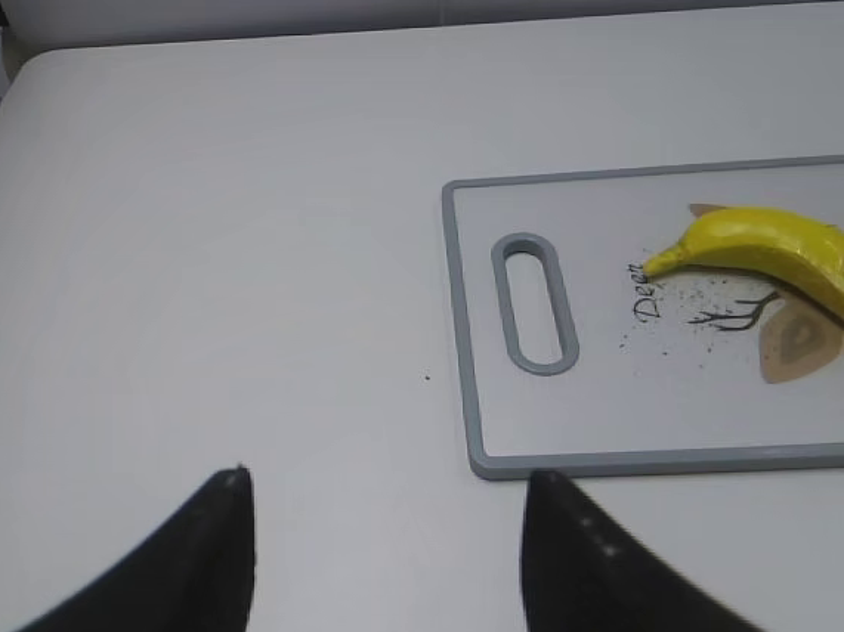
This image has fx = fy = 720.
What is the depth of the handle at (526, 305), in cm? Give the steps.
Actual span ≈ 4.2 cm
Edge pixels: (499, 312), (567, 296)
Span in the image = sqrt((567 - 499)^2 + (312 - 296)^2) = 70 px
Depth = focal length * actual span / span in the image = 720 * 4.2 / 70 = 43.2 cm
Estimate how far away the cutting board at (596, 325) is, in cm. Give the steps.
Actual span ≈ 18.0 cm
Edge pixels: (455, 334), (775, 314)
Span in the image = sqrt((775 - 455)^2 + (334 - 314)^2) = 321 px
Depth = focal length * actual span / span in the image = 720 * 18.0 / 321 = 40.4 cm
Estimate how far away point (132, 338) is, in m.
0.445
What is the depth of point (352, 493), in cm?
37.0
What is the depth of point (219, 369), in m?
0.426
